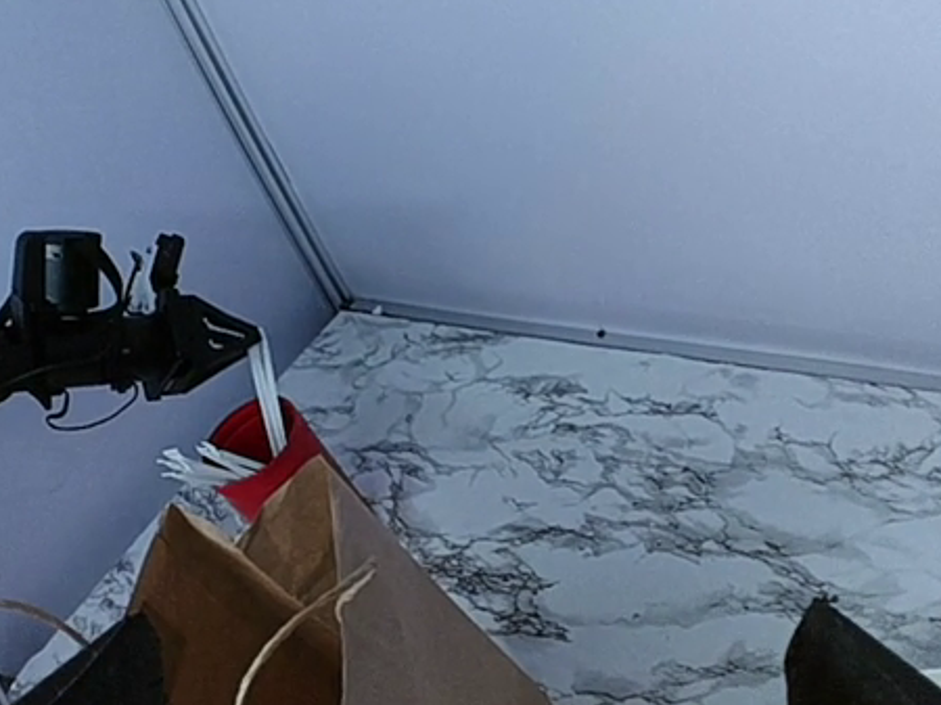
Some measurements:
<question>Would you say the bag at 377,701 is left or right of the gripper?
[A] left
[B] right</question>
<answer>[A] left</answer>
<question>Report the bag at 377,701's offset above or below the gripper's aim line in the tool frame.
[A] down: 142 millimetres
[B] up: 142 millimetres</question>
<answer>[A] down: 142 millimetres</answer>
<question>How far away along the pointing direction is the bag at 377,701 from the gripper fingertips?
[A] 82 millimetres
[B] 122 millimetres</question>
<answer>[A] 82 millimetres</answer>
